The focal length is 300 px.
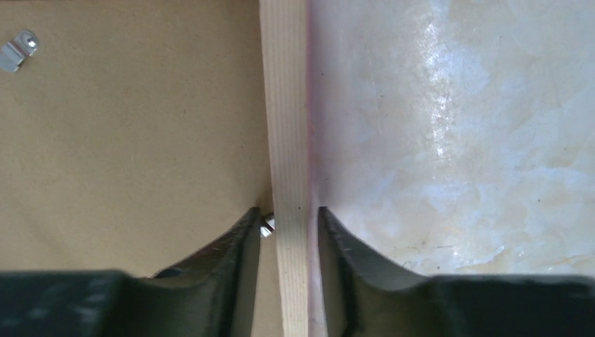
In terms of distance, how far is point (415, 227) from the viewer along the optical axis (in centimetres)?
15.6

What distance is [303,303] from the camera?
174 mm

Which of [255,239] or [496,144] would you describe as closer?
[255,239]

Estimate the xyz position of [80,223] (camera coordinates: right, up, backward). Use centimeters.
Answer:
(-13.0, -3.2, -17.9)

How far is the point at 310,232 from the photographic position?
6.08 inches

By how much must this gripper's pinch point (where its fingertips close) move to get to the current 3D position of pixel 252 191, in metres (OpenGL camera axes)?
(-0.019, 0.010, -0.006)

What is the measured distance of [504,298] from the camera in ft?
0.104

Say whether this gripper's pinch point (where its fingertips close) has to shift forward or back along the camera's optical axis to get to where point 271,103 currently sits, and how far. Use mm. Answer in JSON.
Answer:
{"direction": "back", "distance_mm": 23}

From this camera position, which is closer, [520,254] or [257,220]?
[257,220]

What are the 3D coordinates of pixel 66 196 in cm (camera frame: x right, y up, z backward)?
(-13.2, -1.5, -17.1)

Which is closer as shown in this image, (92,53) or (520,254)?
(92,53)

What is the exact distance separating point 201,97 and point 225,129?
0.057 feet

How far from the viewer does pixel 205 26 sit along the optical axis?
12.0cm

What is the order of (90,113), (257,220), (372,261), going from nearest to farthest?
(372,261) < (257,220) < (90,113)

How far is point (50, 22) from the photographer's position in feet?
0.411

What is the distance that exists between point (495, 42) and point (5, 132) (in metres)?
0.232

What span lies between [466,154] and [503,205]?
0.035m

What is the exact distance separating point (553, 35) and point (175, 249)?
20.4cm

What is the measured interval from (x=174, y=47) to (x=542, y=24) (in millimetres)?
141

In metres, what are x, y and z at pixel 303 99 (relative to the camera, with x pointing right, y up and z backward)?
(0.002, 0.029, -0.124)

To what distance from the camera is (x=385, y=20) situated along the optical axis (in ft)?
0.372

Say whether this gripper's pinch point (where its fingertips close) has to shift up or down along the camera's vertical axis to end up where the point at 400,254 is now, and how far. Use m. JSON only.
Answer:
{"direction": "down", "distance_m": 0.026}

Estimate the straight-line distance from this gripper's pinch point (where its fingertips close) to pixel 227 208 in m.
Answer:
0.036

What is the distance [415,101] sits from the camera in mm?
126

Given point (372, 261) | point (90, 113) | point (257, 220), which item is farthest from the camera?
point (90, 113)

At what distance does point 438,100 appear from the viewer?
12.5 centimetres

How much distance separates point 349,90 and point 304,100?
0.063ft
